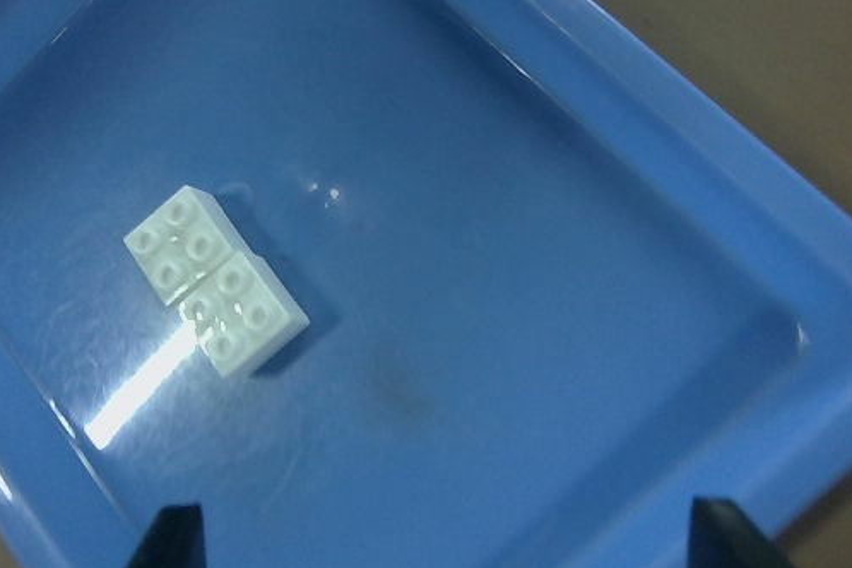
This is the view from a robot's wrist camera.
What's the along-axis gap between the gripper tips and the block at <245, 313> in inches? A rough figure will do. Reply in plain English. The approach depth from the fingertips to the block at <245, 313> is about 4 inches.
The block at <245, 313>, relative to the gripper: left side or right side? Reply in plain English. To center on the block at <245, 313>, the arm must translate left.
